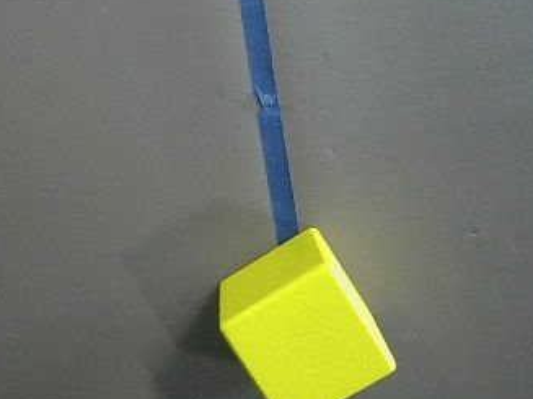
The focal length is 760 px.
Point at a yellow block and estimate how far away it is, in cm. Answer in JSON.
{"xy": [299, 326], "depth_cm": 27.9}
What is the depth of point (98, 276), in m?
0.331
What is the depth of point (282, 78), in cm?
31.6
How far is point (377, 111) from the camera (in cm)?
31.5
